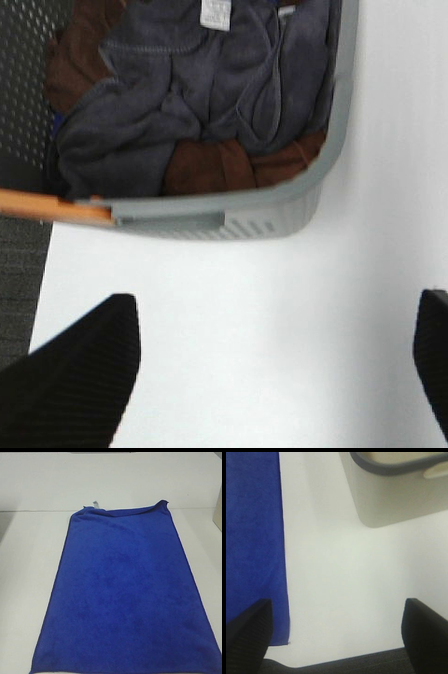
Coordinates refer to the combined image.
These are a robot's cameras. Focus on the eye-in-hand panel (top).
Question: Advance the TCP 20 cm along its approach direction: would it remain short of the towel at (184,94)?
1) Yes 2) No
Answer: 1

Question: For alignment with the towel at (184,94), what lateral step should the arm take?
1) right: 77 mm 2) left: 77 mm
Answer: 2

